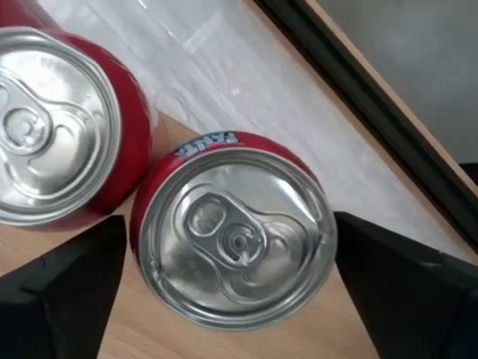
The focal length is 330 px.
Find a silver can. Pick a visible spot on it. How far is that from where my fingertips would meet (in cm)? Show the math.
Where the fingertips would meet: pixel (226, 235), depth ≈ 10.9 cm
Silver can: pixel (233, 225), depth ≈ 9.1 cm
Ahead = object depth - fingertip depth = 9.1 - 10.9 = -1.8 cm
Right of the fingertips ≈ 0.0 cm
Down from the fingertips ≈ -0.6 cm
Total distance = sqrt(ahead^2 + right^2 + down^2) = sqrt((-1.8)^2 + 0.0^2 + (-0.6)^2) = 1.9 cm
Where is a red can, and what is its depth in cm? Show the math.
Pixel: (39, 126)
Edges: (27, 225), (49, 35)
Apparent size = sqrt((49 - 27)^2 + (225 - 35)^2) = 191 px
Real size ≈ 5.4 cm
Depth = focal length * real size / apparent size = 330 * 5.4 / 191 = 9.3 cm
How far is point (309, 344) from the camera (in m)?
0.222
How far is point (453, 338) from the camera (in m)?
0.063
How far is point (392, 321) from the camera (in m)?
0.079
